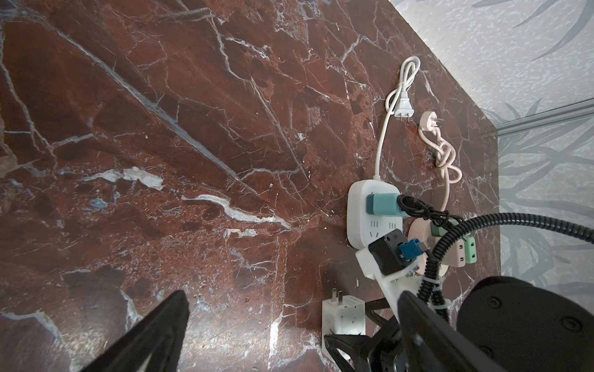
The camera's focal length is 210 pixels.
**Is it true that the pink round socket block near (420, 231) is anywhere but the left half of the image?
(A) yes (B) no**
A

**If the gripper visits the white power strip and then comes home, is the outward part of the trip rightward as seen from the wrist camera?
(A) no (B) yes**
B

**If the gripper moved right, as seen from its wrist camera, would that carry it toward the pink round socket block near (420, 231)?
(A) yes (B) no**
A

